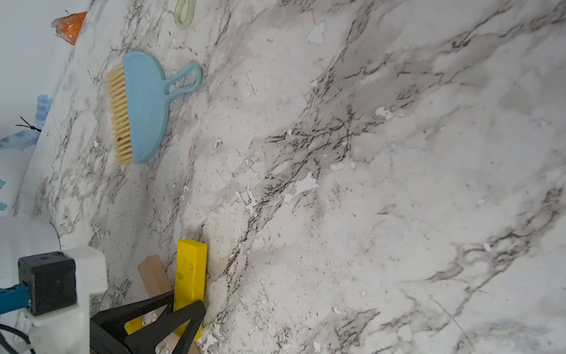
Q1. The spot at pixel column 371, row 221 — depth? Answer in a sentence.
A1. I'd say 21.9 cm.

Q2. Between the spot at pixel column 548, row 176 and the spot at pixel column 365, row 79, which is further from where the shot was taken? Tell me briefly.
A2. the spot at pixel column 365, row 79

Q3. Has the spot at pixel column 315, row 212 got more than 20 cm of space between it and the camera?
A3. yes

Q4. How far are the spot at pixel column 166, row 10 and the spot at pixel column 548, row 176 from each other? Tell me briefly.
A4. Roughly 36.0 cm.

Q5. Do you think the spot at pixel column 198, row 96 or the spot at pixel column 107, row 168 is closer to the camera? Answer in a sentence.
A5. The spot at pixel column 198, row 96 is closest.

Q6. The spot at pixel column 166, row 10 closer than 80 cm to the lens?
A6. yes

